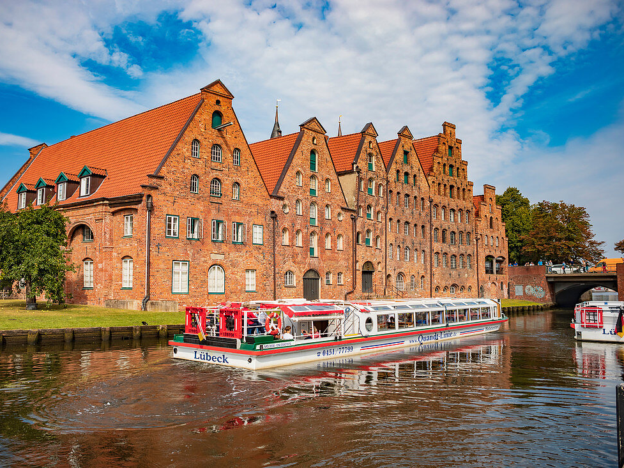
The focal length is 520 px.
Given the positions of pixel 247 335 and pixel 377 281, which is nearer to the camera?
pixel 247 335

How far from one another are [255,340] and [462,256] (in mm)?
52309

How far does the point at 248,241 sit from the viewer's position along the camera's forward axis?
39.6 metres

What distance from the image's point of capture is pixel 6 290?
3888 cm

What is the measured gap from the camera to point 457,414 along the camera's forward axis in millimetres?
14298

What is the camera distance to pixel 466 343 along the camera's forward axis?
3183 cm

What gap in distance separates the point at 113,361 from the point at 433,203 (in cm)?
4869

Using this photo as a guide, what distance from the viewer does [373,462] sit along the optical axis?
34.6 ft

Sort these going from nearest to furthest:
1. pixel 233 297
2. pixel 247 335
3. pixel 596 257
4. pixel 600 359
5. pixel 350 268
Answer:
pixel 247 335
pixel 600 359
pixel 233 297
pixel 350 268
pixel 596 257

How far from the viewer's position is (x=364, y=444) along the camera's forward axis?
11556mm

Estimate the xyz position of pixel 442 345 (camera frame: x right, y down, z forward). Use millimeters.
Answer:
(7537, 6472, 30461)

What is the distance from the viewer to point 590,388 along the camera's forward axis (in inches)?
727

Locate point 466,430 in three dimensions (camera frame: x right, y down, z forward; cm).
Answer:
(376, 479, 1282)

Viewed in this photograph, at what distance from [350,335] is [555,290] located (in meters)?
61.8

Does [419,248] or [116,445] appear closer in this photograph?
[116,445]

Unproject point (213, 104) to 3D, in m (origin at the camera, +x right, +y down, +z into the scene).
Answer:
(-7.16, -9.44, 37.77)

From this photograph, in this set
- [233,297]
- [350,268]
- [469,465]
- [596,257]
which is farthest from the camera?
[596,257]

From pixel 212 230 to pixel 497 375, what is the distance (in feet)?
73.6

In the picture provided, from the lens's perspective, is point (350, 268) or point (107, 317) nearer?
point (107, 317)

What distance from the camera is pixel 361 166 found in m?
51.5

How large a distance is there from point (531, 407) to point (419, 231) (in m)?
45.4

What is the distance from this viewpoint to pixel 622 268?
59292 mm

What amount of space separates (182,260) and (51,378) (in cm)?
1815
